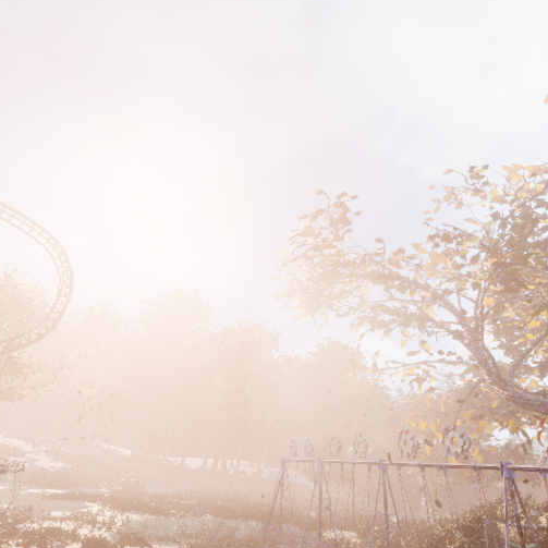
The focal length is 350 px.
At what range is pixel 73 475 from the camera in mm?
44273

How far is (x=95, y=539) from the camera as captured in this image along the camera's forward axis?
64.8 ft

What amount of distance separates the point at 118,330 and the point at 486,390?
66.0 metres

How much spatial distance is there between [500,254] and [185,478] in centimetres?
6321

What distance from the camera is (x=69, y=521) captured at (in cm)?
2314

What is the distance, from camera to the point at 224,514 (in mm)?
30583

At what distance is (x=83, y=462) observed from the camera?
50796 mm

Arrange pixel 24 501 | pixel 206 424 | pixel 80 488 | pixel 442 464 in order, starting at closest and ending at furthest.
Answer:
pixel 442 464, pixel 24 501, pixel 80 488, pixel 206 424

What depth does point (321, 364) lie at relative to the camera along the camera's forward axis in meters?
65.7

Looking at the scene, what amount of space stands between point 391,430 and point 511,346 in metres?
25.2

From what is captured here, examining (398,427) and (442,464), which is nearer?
(442,464)

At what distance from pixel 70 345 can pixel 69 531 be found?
62125 mm

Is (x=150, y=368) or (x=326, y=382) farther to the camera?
(x=150, y=368)

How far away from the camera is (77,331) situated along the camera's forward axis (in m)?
66.2

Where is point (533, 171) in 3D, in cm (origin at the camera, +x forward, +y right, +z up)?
(2532, 1754, 677)

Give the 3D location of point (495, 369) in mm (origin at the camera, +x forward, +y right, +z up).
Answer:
(22581, 13803, -6206)

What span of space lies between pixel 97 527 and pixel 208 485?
40.9 m

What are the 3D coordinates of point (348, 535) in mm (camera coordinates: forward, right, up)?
(28998, 6201, -22409)

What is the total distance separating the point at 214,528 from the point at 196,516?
179cm

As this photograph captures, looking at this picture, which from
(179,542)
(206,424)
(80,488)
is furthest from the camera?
(206,424)

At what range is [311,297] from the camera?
33801mm

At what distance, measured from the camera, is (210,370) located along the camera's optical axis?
72011 mm

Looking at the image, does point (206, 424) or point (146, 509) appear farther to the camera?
point (206, 424)
